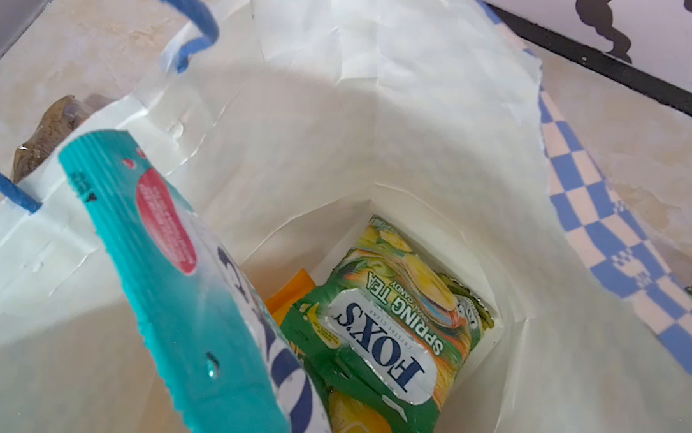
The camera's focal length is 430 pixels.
The point at (x=43, y=37) is at a depth of forty-eight centimetres.
The point at (x=417, y=37) has a depth from the camera of nineteen centimetres.
Checking the point at (x=444, y=353) against the point at (x=10, y=309), the one with less depth is the point at (x=10, y=309).
Between the point at (x=417, y=37) and the point at (x=76, y=212), the distance is fifteen centimetres.
Between the point at (x=413, y=271) and the point at (x=202, y=125), the more distant from the lens is the point at (x=413, y=271).
From the viewpoint of this photo, the point at (x=76, y=212) is fifteen centimetres away.
